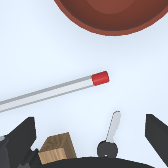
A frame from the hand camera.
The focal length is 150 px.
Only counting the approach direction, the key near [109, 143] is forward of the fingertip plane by 1.6 cm.
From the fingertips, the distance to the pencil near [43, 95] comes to 5.1 cm.
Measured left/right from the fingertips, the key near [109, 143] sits 2.0 cm to the right.
